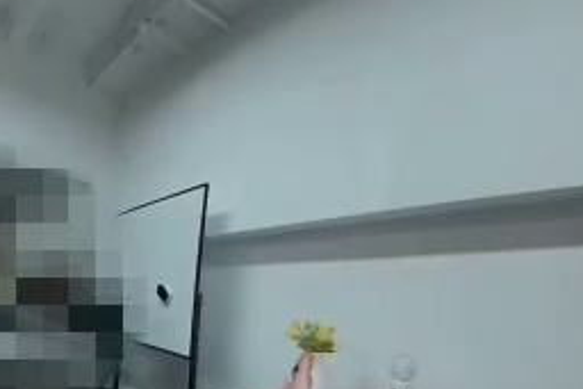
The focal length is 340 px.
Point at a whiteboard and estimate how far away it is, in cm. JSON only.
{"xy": [162, 233], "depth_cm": 204.9}
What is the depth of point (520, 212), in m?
1.105
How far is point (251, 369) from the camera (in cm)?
180.6
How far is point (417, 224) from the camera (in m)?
1.361
